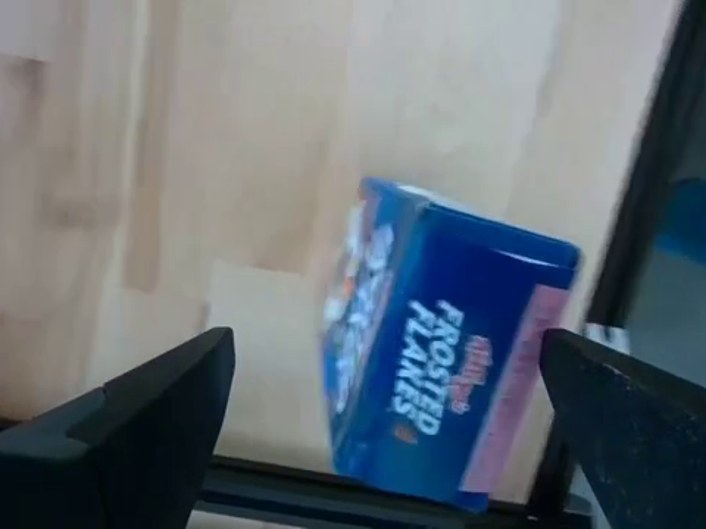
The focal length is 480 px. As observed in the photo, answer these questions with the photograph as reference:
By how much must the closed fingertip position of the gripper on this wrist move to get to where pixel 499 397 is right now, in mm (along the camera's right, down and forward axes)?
(25, 11, 3)

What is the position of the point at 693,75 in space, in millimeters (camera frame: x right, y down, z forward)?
(154, -86, 215)

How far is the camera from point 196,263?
232 millimetres

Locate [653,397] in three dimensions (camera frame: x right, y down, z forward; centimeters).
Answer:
(4.6, 2.0, 7.3)

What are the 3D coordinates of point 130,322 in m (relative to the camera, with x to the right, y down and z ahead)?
(-0.112, 0.029, 0.237)

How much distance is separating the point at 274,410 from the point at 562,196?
0.590 ft

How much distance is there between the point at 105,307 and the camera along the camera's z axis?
23.6 centimetres

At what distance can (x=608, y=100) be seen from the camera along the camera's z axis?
219 mm

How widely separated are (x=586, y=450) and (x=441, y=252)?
4.8cm

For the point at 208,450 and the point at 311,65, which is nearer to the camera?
the point at 208,450

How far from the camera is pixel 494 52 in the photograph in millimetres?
214

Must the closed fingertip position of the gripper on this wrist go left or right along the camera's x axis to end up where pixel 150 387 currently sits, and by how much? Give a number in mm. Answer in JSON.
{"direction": "left", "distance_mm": 41}

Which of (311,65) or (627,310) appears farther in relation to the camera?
(627,310)

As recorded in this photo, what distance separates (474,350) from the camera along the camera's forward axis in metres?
0.110

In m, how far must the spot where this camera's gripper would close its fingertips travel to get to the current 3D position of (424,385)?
0.012

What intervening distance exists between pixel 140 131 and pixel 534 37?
7.24 inches

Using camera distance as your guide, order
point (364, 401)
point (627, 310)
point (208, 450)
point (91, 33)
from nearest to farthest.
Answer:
point (208, 450), point (364, 401), point (91, 33), point (627, 310)

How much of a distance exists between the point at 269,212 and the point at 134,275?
0.244 ft

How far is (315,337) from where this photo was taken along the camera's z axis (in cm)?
24.0

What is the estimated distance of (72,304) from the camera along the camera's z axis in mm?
235

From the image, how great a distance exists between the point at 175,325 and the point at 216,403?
0.156m

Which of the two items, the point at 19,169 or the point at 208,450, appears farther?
the point at 19,169

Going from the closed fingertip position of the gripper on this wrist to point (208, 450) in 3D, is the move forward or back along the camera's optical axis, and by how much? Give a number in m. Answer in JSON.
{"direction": "back", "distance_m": 0.017}

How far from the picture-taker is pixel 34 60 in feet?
0.694

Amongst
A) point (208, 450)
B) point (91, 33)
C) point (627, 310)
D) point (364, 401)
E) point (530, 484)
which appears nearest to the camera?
point (208, 450)

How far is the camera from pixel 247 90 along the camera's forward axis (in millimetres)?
216

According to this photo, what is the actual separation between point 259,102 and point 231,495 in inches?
7.64
